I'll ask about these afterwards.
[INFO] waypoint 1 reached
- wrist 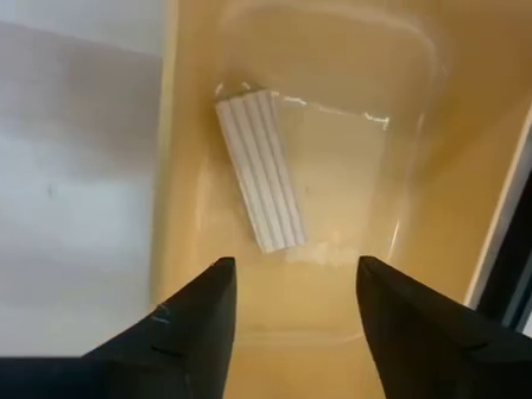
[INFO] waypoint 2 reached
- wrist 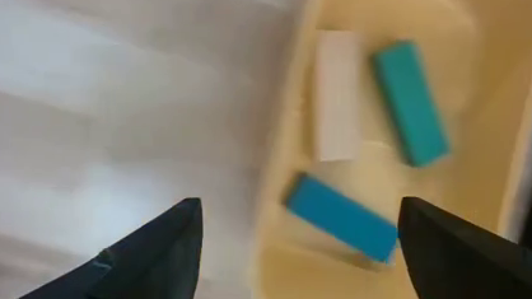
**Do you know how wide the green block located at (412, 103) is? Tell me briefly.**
Looks like 2.8 centimeters.

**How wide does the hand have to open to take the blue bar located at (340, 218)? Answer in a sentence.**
I'd put it at 2.4 centimeters.

